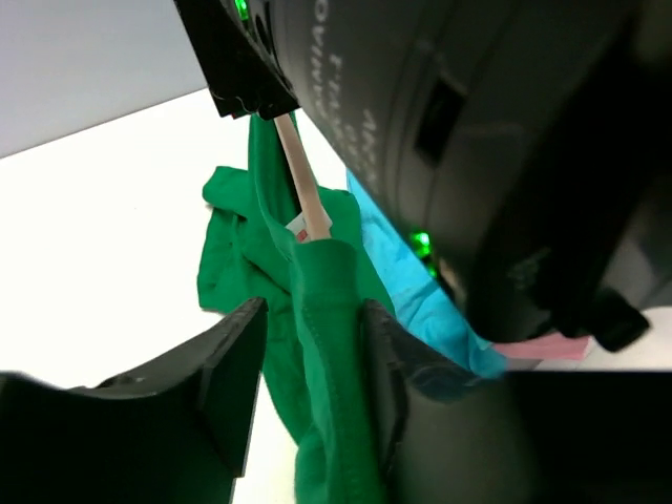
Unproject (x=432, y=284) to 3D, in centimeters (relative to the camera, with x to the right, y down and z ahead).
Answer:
(12.4, 3.3, 49.1)

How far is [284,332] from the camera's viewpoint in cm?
47.1

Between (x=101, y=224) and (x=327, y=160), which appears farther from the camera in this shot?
(x=327, y=160)

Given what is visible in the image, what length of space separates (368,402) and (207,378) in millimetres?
51

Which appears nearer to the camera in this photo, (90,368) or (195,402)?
(195,402)

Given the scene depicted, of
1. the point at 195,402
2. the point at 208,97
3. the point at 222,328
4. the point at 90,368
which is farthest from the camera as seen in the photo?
the point at 208,97

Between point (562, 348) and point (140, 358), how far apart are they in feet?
1.38

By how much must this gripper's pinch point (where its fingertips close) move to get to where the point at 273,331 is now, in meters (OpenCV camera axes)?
(-0.057, 0.069, 0.322)

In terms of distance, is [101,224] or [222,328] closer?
[222,328]

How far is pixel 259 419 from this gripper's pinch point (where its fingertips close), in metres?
0.33

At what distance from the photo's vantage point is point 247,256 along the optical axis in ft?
1.66

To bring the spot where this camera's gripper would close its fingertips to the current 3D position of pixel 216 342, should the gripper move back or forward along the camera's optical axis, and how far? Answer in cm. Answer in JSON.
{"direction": "back", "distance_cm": 5.2}

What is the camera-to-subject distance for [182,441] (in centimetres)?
6.5

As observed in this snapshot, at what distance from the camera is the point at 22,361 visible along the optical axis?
0.44 meters

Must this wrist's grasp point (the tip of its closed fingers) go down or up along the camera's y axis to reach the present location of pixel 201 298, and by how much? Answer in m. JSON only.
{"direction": "down", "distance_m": 0.033}

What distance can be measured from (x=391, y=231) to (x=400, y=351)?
1.436 ft

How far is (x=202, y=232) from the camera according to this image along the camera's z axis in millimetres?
529

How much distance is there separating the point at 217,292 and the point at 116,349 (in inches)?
4.97

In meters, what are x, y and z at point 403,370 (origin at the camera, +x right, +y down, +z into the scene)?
(0.015, 0.022, 0.079)

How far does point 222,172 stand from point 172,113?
15.2cm

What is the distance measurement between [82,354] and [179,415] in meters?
0.47

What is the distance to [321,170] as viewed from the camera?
585mm

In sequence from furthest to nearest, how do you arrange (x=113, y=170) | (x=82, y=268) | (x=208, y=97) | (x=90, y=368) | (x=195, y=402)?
1. (x=208, y=97)
2. (x=113, y=170)
3. (x=82, y=268)
4. (x=90, y=368)
5. (x=195, y=402)

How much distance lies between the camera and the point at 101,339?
0.46 metres

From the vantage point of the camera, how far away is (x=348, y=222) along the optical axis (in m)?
0.52

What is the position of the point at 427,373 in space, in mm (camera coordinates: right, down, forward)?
(19, 22, 77)

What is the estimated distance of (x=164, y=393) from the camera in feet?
0.20
